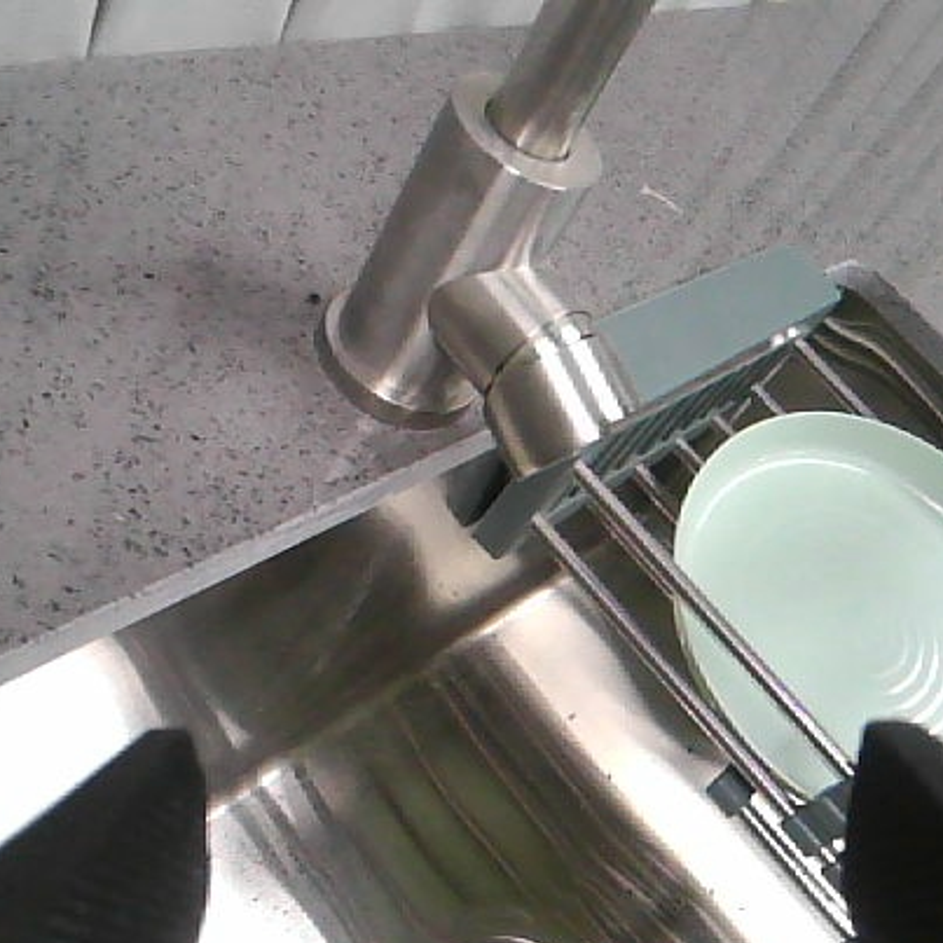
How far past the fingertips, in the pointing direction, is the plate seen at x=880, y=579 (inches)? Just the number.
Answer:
13.6
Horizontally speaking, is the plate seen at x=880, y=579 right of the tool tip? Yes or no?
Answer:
Yes.
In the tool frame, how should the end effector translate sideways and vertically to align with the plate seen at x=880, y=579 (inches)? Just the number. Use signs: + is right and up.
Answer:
(6.0, -5.3)
